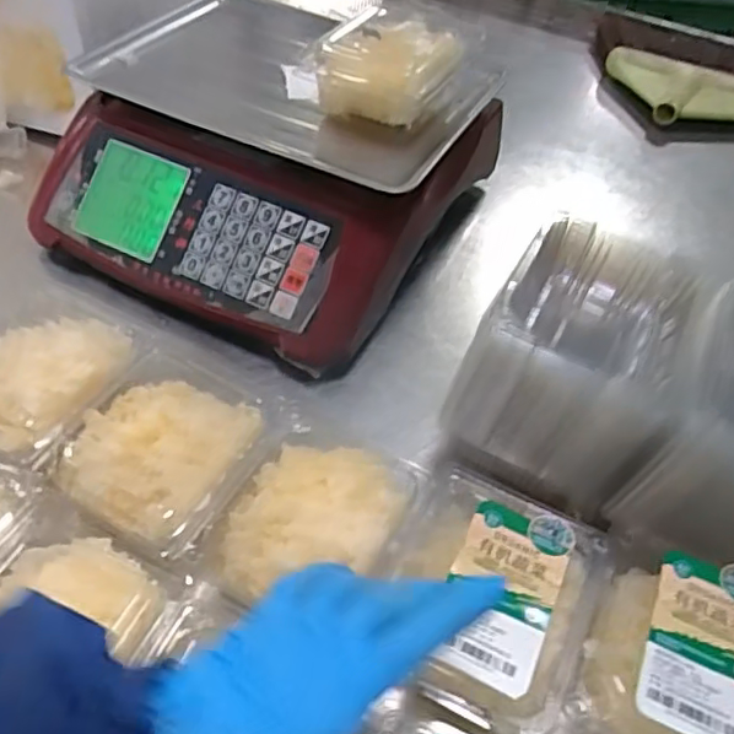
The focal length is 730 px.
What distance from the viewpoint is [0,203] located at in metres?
0.703

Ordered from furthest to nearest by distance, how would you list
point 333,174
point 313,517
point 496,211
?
point 496,211, point 333,174, point 313,517

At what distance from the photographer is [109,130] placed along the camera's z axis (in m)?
0.625

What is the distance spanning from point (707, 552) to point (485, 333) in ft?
0.630

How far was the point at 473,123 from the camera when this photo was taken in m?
0.629

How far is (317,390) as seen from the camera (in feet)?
1.864

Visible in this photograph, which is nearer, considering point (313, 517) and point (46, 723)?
point (46, 723)

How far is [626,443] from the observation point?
426 millimetres

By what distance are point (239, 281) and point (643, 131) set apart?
60.5 cm

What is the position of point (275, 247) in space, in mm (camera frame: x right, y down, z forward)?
(-72, -94, 571)

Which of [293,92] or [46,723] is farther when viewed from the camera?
[293,92]

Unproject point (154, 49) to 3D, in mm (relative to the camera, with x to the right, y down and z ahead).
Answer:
(-194, -289, 658)

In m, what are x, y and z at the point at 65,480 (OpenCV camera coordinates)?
(-0.182, 0.069, 0.442)

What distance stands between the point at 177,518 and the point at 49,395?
0.389 feet

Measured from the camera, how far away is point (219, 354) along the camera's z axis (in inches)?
22.70

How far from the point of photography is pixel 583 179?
2.734ft

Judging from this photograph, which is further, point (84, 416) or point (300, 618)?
point (84, 416)

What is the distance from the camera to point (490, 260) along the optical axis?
695mm

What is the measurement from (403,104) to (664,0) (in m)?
1.646

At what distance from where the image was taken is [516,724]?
381mm

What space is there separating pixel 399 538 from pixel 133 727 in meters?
0.209

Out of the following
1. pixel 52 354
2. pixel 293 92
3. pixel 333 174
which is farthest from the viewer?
pixel 293 92

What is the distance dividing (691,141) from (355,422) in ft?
2.081
